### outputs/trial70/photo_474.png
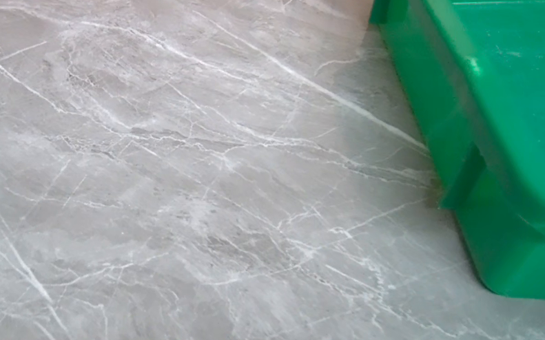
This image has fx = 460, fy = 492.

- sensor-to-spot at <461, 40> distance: 225 mm
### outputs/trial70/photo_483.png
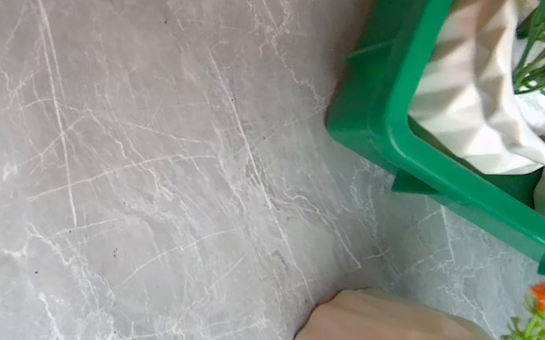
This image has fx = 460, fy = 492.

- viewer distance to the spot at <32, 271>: 199 mm
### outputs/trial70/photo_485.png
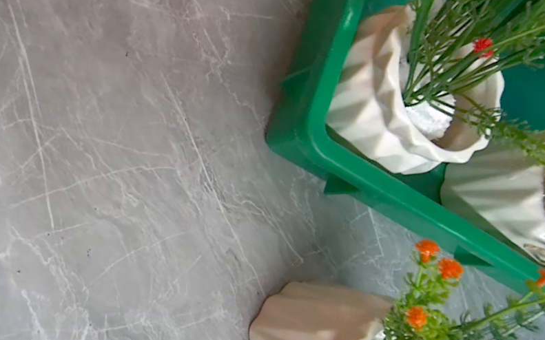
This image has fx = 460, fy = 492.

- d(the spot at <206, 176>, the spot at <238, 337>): 98 mm
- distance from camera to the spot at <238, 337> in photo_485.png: 296 mm
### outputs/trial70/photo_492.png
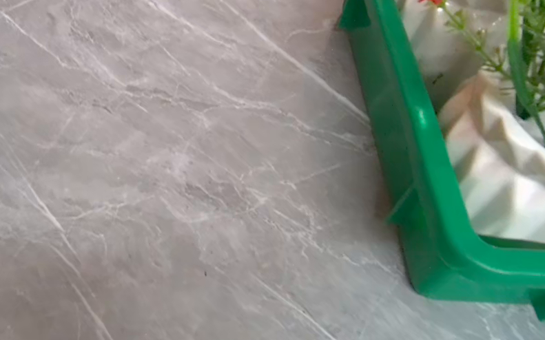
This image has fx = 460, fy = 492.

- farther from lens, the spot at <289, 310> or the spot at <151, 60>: the spot at <151, 60>
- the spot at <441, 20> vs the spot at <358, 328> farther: the spot at <441, 20>
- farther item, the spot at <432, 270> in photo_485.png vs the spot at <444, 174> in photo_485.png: the spot at <444, 174> in photo_485.png
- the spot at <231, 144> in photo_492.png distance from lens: 297 mm
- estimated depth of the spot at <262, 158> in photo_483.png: 263 mm
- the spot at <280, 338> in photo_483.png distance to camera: 270 mm
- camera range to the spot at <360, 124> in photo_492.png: 326 mm
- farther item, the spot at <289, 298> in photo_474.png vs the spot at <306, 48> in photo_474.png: the spot at <306, 48> in photo_474.png
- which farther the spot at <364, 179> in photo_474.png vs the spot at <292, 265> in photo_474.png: the spot at <364, 179> in photo_474.png
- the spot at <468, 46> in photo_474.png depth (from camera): 222 mm
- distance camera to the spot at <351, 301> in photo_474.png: 205 mm
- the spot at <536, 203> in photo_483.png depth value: 353 mm
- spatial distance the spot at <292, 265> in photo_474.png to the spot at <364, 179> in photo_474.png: 64 mm
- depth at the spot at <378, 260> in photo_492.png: 271 mm
